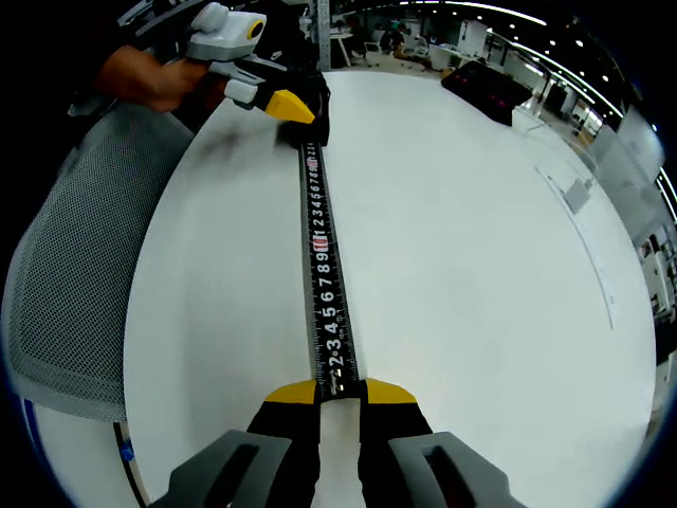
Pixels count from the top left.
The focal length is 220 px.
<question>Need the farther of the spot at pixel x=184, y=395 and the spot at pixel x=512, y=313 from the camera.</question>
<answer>the spot at pixel x=512, y=313</answer>
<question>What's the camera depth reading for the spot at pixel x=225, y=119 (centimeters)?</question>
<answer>30.0 centimetres</answer>
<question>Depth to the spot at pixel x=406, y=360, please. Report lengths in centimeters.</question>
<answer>12.7 centimetres</answer>
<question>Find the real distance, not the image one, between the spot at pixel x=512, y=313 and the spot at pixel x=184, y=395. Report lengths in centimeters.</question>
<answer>25.4 centimetres</answer>
